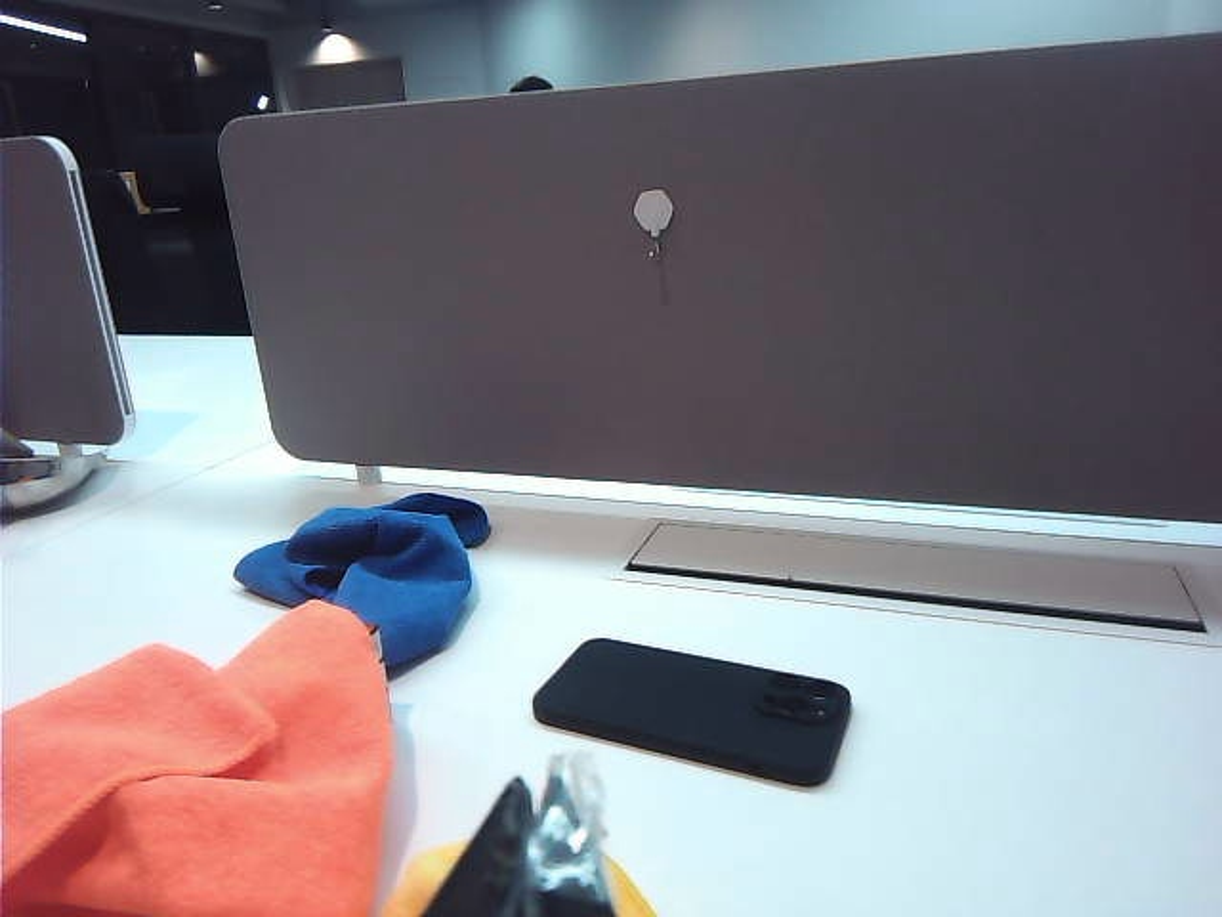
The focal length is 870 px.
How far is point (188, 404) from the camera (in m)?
1.24
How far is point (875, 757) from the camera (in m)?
0.43
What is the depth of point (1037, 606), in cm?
56.8
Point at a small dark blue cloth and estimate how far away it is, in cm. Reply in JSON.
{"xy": [388, 562], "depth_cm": 60.9}
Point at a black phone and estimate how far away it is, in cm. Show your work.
Location: (711, 711)
Opposite edges: (554, 673), (840, 739)
Apparent size = √((840 - 554)² + (739 - 673)²) = 294 px
Actual size ≈ 16.3 cm
Depth = focal length × actual size / apparent size = 870 × 16.3 / 294 = 48.2 cm
